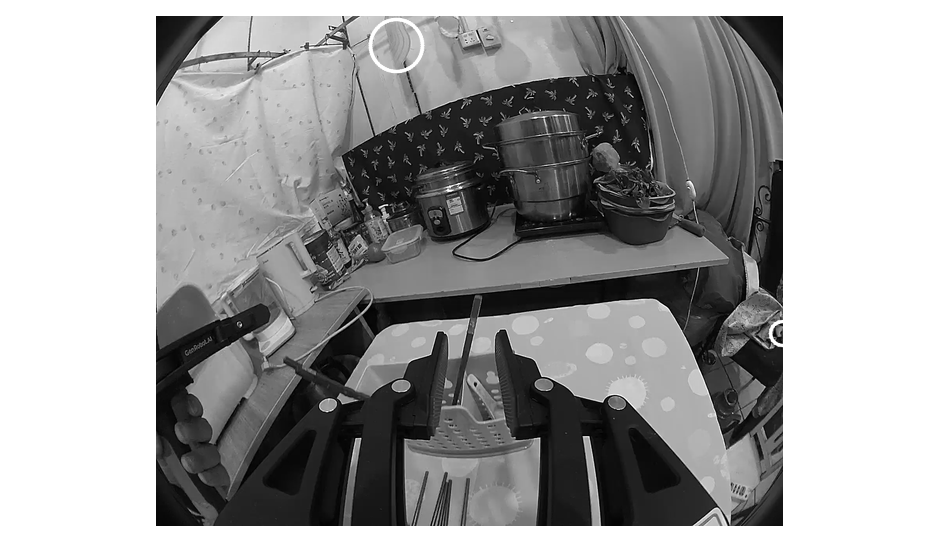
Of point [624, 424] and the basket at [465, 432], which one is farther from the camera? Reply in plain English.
The more distant is the basket at [465, 432].
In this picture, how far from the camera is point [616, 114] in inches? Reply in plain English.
25.8 in from the camera.
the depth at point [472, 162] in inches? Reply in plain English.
That's 31.7 in.
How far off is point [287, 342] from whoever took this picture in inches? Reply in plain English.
Its depth is about 20.5 in.
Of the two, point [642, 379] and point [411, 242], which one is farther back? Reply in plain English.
The more distant is point [411, 242].
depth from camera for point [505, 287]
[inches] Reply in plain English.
It's 21.9 in away.
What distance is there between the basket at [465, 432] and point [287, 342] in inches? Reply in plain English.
Best guess: 23.2 in.
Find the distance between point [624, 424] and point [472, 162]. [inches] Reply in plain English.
34.8 in
